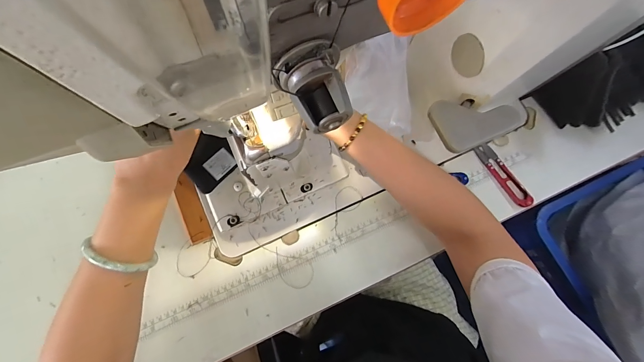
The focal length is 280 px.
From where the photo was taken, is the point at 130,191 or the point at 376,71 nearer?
the point at 130,191

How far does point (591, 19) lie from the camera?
216 mm

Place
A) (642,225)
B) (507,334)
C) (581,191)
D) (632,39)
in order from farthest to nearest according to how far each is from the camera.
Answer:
(581,191) > (642,225) > (632,39) > (507,334)

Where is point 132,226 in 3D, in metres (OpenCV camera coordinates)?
(-0.166, 0.040, 0.245)

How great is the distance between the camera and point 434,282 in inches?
21.15

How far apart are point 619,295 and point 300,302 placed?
43.8 cm

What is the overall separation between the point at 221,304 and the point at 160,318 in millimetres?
80

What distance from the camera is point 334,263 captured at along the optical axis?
383mm

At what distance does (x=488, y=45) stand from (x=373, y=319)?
16.09 inches

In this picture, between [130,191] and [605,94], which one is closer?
[130,191]

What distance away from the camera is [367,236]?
0.39m

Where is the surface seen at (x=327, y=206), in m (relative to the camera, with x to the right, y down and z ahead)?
(0.008, 0.038, 0.407)

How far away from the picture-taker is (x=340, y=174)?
1.348ft

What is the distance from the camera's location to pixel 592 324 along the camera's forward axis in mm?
427

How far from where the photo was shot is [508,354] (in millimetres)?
223

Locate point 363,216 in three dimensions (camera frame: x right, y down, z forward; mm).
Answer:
(59, 51, 403)

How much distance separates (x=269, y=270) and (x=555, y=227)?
541mm

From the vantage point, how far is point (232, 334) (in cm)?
35.7

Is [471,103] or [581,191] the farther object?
[581,191]

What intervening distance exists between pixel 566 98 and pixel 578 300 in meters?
0.31

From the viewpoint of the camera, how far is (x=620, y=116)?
15.83 inches

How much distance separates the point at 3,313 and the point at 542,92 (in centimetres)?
83.6

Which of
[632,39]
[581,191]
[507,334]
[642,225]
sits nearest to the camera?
[507,334]
